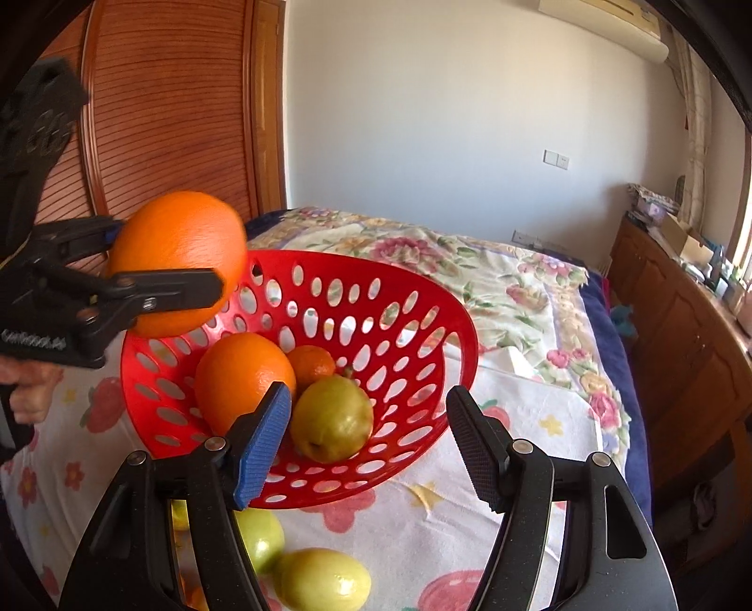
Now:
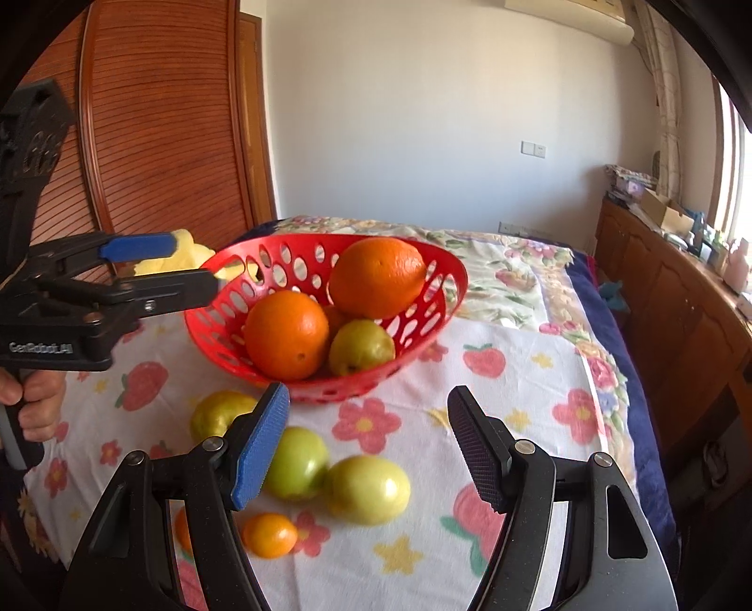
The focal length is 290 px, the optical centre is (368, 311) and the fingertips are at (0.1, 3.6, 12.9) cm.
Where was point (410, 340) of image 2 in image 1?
[395, 407]
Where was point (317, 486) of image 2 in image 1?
[268, 570]
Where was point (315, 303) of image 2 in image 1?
[283, 345]
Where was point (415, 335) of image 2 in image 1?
[402, 401]
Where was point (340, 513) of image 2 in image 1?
[289, 603]
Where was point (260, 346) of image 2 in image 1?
[211, 396]
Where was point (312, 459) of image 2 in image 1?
[266, 542]
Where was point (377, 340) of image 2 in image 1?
[348, 411]
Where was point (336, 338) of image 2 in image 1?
[301, 400]
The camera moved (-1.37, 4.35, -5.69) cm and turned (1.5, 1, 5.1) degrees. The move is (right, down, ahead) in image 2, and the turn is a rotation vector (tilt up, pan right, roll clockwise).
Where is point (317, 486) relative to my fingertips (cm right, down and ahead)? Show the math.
Same point in image 1: (268, 570)
Lens distortion: too large to triangulate
Depth ≈ 15.9 cm
Right of the camera ≈ -3.3 cm
Down from the camera ≈ 11.2 cm
Offset = (right, down, depth) - fingertips = (-3.3, 11.2, 15.9) - (0.1, 3.6, 12.9) = (-3.4, 7.6, 3.0) cm
Between the fingers? no
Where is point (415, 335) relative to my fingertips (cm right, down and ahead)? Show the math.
Same point in image 1: (402, 401)
Lens distortion: small
Corrected for the turn = (402, 401) rotated by (-1.5, -1, -5.1) degrees = (405, 406)
Parallax in y = 406 - 335 = 71 px
Pixels from centre = 406 - 311 = 95 px
Depth = (focal length * move down - pixels from centre * move ahead) / parallax = (290 * 4.35 - 95 * (-5.69)) / 71 = (1261.5 - (-540.55)) / 71 = 1802.05 / 71 = 25.4 cm
Right of the camera = (x - centre x) * depth / focal length = (415 - 368) * 25.4 / 290 = 4.1 cm
Down from the camera = (y - centre y) * depth / focal length = (335 - 311) * 25.4 / 290 = 2.1 cm
Offset = (right, down, depth) - fingertips = (4.1, 2.1, 25.4) - (0.1, 3.6, 12.9) = (4.0, -1.5, 12.5) cm
Between the fingers? no
